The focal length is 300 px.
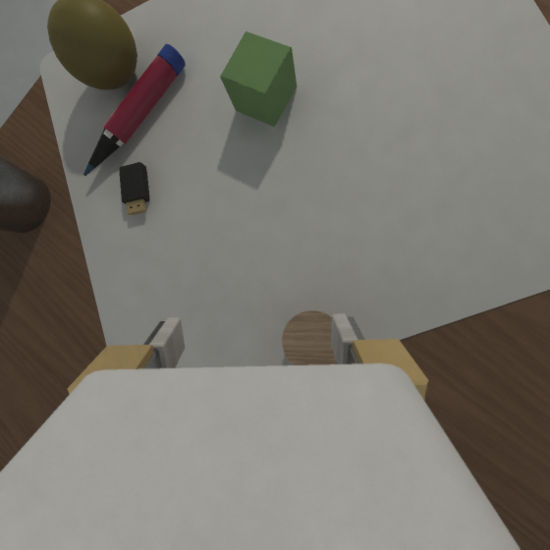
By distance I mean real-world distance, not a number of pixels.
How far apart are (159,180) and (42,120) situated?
13.1cm

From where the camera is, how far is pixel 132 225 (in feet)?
0.758

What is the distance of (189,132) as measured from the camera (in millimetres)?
232

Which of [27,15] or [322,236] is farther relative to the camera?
[27,15]

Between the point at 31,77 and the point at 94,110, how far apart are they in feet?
4.191

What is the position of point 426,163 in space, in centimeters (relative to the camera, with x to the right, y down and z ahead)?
(10.1, -7.4, 19.8)

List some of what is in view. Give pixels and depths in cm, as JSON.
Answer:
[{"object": "marker", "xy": [137, 104], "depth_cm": 22.5}, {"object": "ball", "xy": [92, 42], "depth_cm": 20.1}, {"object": "cylinder", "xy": [308, 339], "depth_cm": 16.8}, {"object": "block", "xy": [260, 78], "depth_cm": 18.8}, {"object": "plug", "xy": [135, 188], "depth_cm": 22.4}]

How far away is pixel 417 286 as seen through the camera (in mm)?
190

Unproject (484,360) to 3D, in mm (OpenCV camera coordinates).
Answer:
(126, 52, 179)

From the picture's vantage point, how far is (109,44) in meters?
0.206

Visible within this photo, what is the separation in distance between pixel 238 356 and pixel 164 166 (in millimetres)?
155

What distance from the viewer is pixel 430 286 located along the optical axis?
0.618 feet

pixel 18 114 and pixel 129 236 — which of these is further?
pixel 18 114

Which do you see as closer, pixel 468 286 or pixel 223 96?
pixel 468 286

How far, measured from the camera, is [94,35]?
0.200 meters

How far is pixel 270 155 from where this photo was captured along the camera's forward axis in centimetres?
21.8

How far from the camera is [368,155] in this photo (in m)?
0.205

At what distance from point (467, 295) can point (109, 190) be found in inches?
10.61
